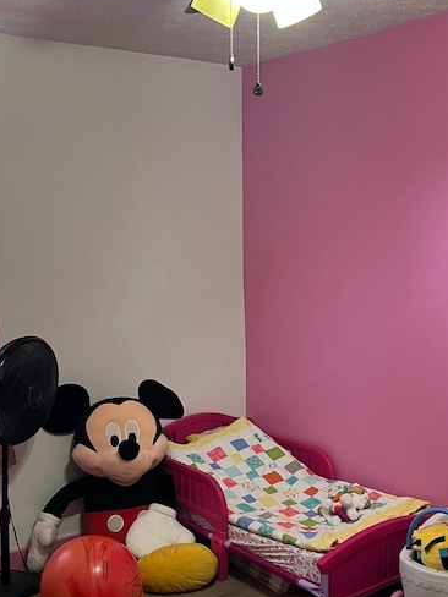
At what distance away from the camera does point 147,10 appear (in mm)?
3018

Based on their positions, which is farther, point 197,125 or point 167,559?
point 197,125

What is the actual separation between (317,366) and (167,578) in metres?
1.28

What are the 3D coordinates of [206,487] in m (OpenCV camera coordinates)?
(-0.08, 0.87, 3.50)

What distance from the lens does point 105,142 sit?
3706mm

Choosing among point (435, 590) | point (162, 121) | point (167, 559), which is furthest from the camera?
point (162, 121)

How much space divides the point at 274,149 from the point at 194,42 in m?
0.72

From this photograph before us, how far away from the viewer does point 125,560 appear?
2.92 meters

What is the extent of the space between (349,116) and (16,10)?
4.98 feet

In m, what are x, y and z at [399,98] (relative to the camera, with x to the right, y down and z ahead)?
(0.75, -0.85, 3.39)

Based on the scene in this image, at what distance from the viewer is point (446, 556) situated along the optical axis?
9.07 ft

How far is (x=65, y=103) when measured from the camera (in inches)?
141

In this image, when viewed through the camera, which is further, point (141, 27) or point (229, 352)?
point (229, 352)

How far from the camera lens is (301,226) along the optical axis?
3.90m

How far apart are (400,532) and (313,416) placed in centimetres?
91

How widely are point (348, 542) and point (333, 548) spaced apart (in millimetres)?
61

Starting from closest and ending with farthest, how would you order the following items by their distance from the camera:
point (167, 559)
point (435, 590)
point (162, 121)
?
point (435, 590), point (167, 559), point (162, 121)

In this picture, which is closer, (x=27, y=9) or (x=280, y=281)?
(x=27, y=9)

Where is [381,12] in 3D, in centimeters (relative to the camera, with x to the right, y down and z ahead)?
(62, -112, 313)

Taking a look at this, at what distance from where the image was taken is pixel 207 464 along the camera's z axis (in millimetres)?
3716

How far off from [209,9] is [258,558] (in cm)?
214

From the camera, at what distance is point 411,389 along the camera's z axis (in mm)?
3392

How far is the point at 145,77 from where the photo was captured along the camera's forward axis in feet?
12.5
